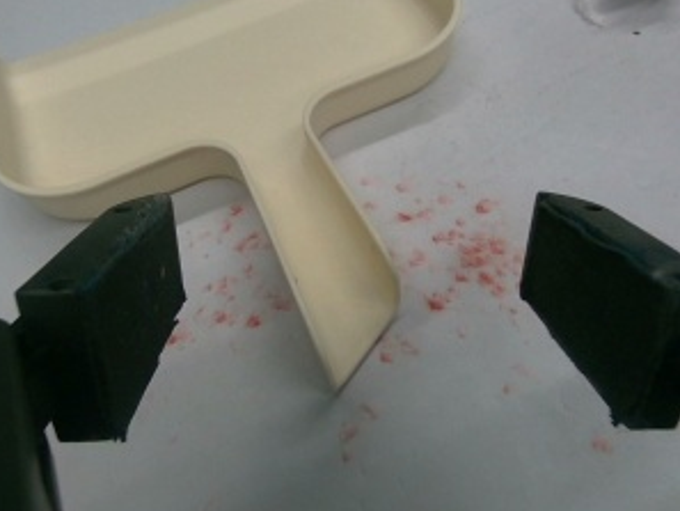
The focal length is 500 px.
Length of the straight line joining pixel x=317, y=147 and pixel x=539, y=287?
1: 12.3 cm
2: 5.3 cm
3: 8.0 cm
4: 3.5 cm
3
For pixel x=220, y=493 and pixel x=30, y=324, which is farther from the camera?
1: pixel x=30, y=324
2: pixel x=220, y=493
2
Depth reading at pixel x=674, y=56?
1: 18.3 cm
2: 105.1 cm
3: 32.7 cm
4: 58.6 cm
1
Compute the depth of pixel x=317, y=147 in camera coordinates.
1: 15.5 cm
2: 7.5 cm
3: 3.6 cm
1
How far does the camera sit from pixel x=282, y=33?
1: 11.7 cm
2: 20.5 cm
2
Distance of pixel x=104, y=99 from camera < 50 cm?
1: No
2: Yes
2
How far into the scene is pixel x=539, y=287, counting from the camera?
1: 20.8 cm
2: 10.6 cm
2
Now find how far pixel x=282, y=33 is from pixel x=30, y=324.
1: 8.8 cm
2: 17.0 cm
2
